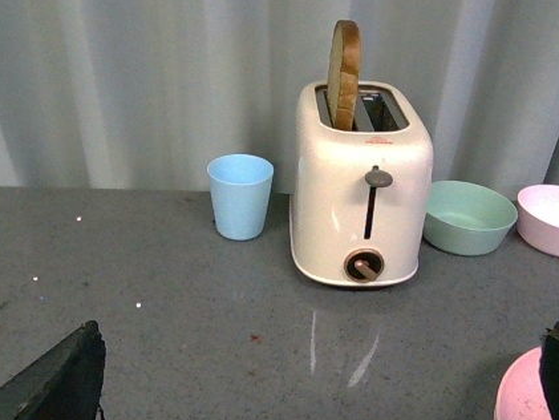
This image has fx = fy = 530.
In this image, the depth of the spot at pixel (x=275, y=328) is roughly fifty centimetres.
Along the camera's viewing axis, the spot at pixel (x=9, y=342) is forty-eight centimetres out.
The image puts the spot at pixel (x=444, y=275) at a depth of fifty-nine centimetres.
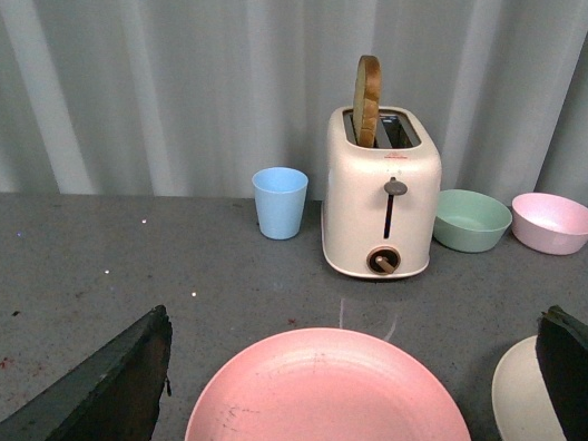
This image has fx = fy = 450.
In this image, the depth of the spot at pixel (x=3, y=164) is roughly seventy-four centimetres.
Along the camera's viewing axis, the spot at pixel (x=148, y=167) is seventy-four centimetres out.
The image puts the spot at pixel (x=282, y=404) at a depth of forty centimetres.
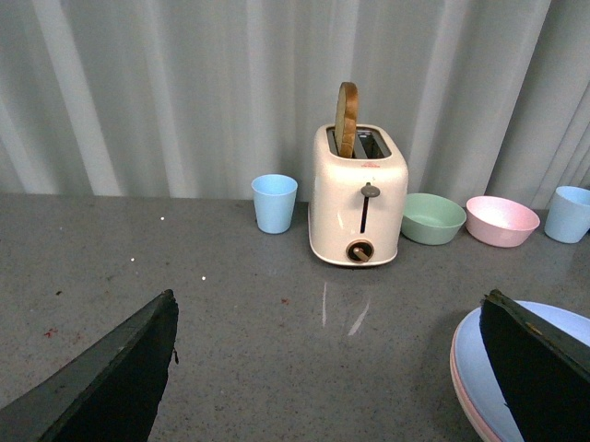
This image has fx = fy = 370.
In this image, the depth of the spot at pixel (x=324, y=195) is roughly fifty centimetres.
Along the camera's viewing axis, the spot at pixel (x=493, y=362) is nine centimetres out.
The image puts the spot at pixel (x=305, y=361) at a depth of forty-one centimetres.
